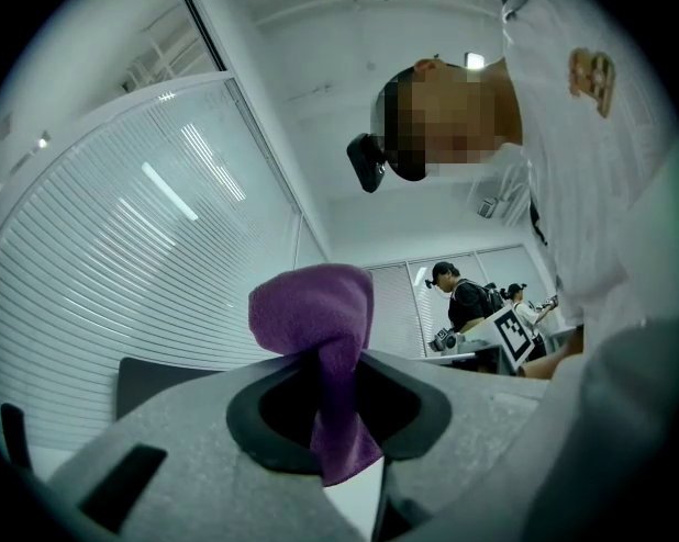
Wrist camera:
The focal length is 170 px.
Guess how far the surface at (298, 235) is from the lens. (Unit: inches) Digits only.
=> 57.8
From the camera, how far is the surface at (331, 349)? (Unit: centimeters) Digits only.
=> 9.3
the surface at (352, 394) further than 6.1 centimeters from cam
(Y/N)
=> Y
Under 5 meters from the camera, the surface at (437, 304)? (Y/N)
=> Y
